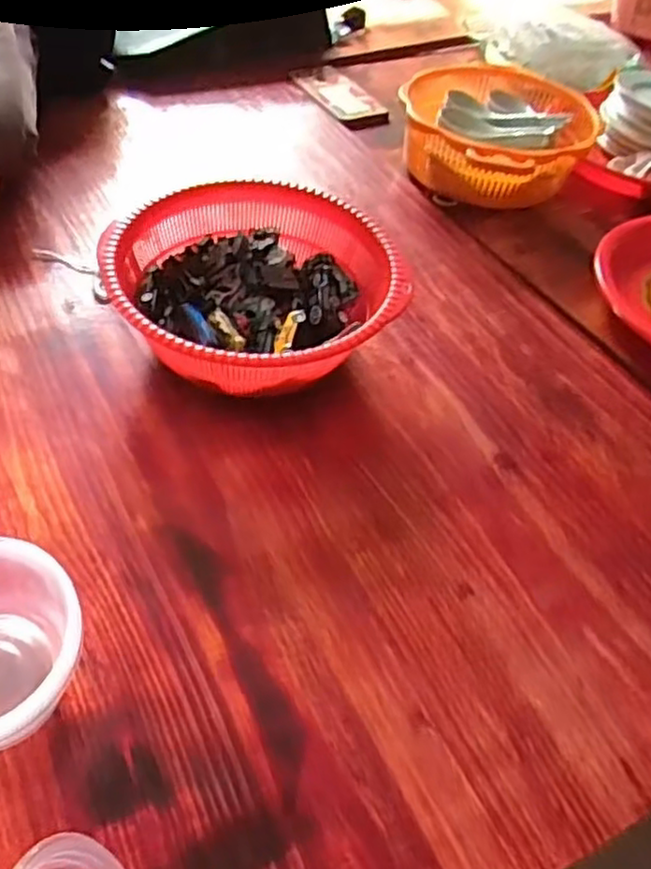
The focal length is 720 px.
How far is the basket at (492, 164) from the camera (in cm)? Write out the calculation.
Edges: (403, 136), (596, 136)
True size ≈ 22.7 cm
Size in pixels = 596 - 403 = 193 px
Distance from the camera = focal length × true size / size in pixels = 720 × 22.7 / 193 = 84.7 cm
